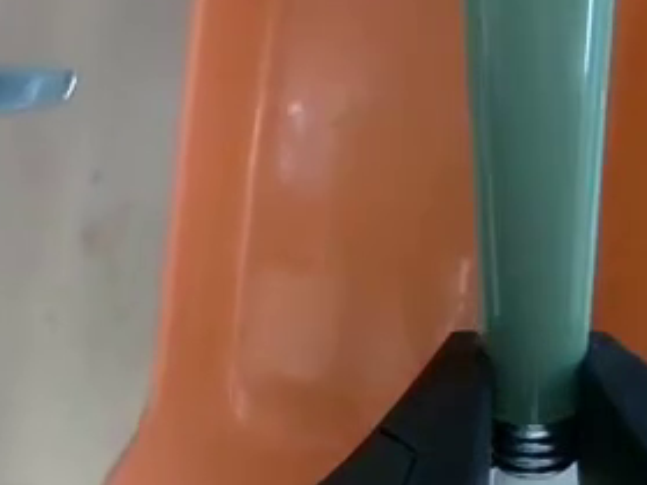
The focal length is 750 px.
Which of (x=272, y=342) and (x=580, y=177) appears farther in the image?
(x=272, y=342)

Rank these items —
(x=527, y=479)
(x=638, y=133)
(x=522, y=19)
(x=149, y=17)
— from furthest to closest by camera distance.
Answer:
(x=149, y=17) → (x=638, y=133) → (x=527, y=479) → (x=522, y=19)

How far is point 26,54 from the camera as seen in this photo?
25.3 cm

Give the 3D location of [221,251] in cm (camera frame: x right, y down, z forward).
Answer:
(-3.1, 0.3, 24.9)

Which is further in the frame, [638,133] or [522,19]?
[638,133]

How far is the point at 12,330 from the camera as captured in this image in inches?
10.47

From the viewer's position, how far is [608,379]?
0.083 metres

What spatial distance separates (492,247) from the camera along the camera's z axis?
87mm

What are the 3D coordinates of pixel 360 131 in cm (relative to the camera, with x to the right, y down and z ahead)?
(1.3, -3.6, 24.6)

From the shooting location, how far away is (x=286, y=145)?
0.247 m

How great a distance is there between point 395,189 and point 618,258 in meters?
0.076

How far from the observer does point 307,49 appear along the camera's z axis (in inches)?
9.58

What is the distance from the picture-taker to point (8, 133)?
0.257 meters

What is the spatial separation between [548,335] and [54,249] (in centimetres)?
20.6

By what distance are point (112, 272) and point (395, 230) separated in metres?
0.092

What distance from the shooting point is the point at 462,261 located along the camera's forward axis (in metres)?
0.249

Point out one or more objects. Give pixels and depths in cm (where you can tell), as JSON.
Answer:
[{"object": "small wire coil", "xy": [527, 444]}, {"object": "pale green handle", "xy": [539, 87], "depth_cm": 7.8}]

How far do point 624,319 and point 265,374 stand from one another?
0.388ft
